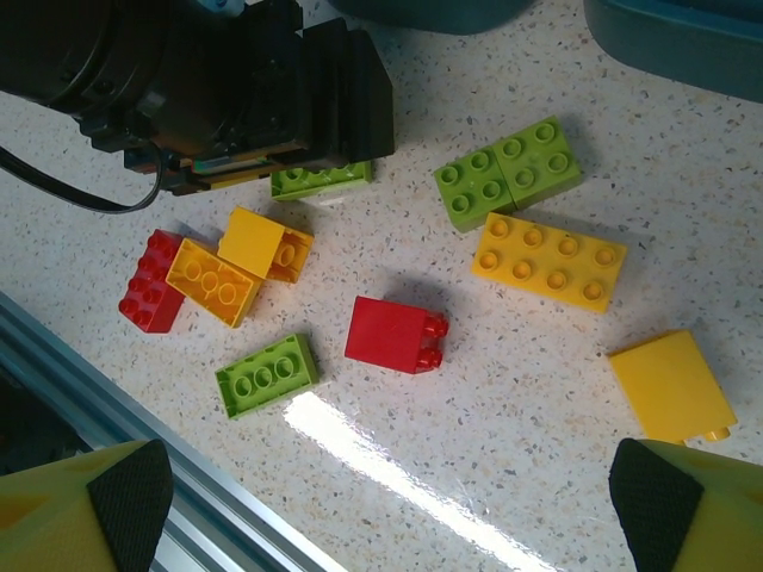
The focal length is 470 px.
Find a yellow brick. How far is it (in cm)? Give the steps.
Position in the image: (546, 261)
Opposite edges: (482, 240), (616, 280)
Apparent size = sqrt((616 - 482)^2 + (280 - 240)^2) = 140 px
Real size: about 6.2 cm
Depth = focal length * real size / apparent size = 470 * 6.2 / 140 = 20.8 cm
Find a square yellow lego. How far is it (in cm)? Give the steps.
Position in the image: (674, 393)
Opposite edges: (648, 341), (696, 437)
Apparent size = sqrt((696 - 648)^2 + (437 - 341)^2) = 107 px
Real size: about 3.9 cm
Depth = focal length * real size / apparent size = 470 * 3.9 / 107 = 17.1 cm
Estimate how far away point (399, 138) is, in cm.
26.8
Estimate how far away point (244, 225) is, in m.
0.267
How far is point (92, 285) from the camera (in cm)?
35.8
